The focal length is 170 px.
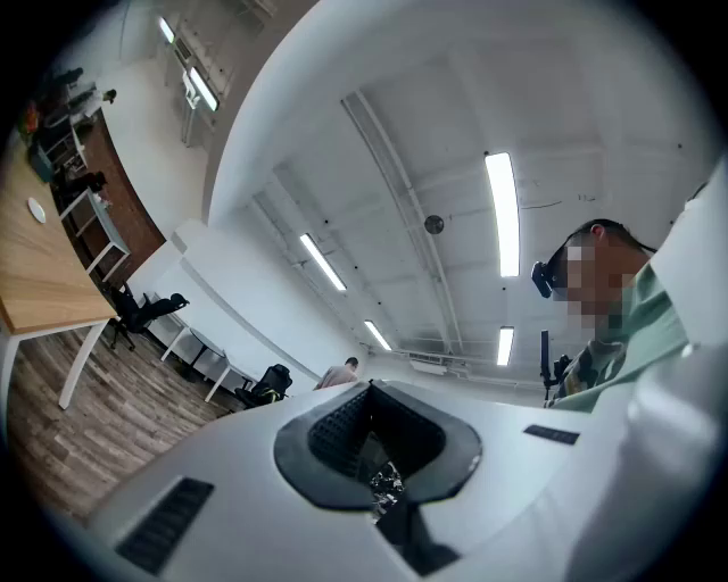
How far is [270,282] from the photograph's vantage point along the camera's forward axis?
11.482 ft

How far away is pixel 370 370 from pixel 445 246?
4.655 meters

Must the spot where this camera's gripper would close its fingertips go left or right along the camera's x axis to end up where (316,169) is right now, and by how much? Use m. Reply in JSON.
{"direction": "left", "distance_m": 0.779}

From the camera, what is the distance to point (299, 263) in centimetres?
340.2

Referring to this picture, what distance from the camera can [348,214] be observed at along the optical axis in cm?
270.9

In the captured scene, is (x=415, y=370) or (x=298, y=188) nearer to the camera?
(x=298, y=188)

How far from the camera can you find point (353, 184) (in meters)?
2.275

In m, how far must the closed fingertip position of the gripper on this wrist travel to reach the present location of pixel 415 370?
5.406

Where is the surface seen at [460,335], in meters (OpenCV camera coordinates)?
(2.158, 0.959, 3.600)

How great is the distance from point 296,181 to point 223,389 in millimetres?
4320

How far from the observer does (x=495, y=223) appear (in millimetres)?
1873

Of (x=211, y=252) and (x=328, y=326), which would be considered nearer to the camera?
(x=211, y=252)

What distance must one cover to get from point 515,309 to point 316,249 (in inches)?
147.94

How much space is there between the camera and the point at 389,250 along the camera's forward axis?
2.904m

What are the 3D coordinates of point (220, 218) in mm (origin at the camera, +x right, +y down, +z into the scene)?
(-2803, -1455, 2557)

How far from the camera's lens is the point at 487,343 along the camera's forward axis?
3566mm

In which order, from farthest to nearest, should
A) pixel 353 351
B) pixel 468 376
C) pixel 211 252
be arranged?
pixel 353 351 > pixel 468 376 > pixel 211 252

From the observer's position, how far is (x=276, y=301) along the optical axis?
3.608m

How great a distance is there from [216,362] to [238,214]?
9.907 feet

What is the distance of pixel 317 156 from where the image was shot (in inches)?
83.13

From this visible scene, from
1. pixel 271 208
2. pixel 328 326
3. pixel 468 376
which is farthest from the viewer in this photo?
pixel 328 326

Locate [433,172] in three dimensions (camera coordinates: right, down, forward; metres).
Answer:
(0.829, -1.495, 1.758)

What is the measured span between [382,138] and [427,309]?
3166 mm

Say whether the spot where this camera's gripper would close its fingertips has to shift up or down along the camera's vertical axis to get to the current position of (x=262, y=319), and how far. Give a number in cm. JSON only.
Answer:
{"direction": "down", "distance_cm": 50.2}

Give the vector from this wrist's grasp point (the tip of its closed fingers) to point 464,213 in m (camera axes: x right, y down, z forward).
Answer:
(1.281, -1.117, 1.834)

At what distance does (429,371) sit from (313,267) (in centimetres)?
400.0
